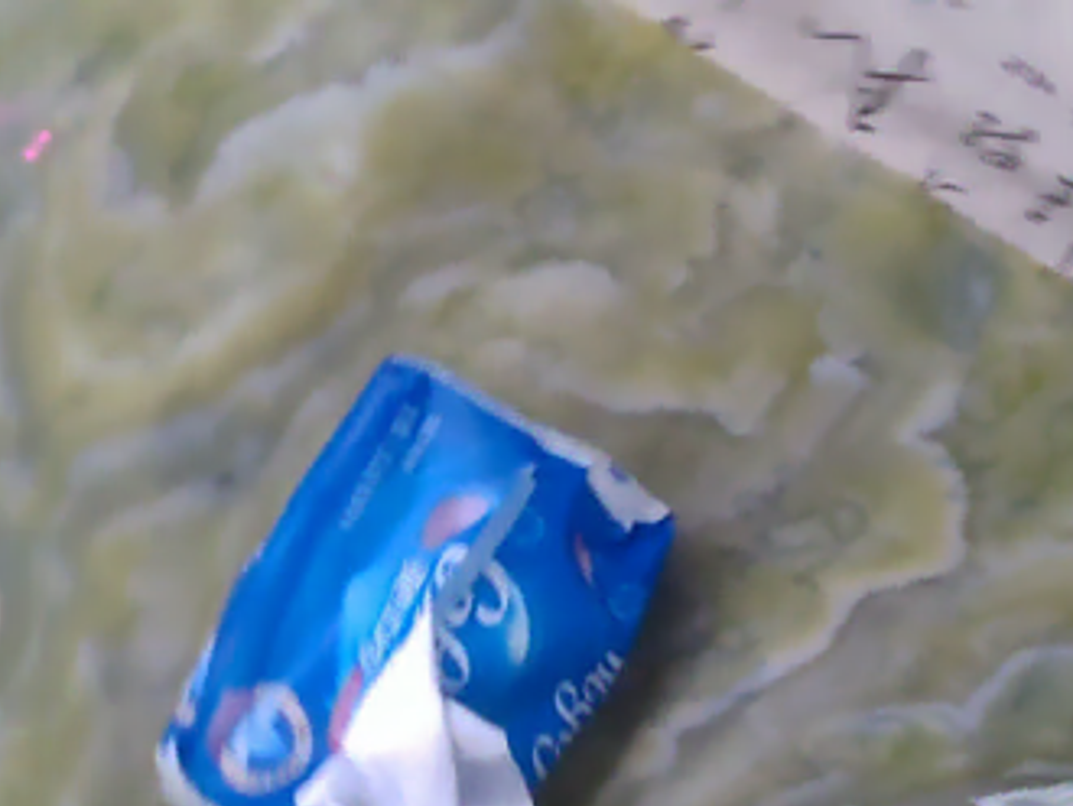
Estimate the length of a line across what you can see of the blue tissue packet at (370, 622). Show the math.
Actual size ≈ 10.6 cm
Edges: (251, 560), (576, 730)
Apparent size = √((576 − 251)² + (730 − 560)²) = 367 px
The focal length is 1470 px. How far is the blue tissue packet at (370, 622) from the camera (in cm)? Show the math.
Depth = focal length × actual size ÷ apparent size = 1470 × 10.6 ÷ 367 = 42.5 cm
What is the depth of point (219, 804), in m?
0.417
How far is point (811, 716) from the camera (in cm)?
46.2
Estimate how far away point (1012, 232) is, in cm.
45.8
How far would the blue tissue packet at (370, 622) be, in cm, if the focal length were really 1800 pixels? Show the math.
Depth = focal length × actual size ÷ apparent size = 1800 × 10.6 ÷ 367 = 52.0 cm
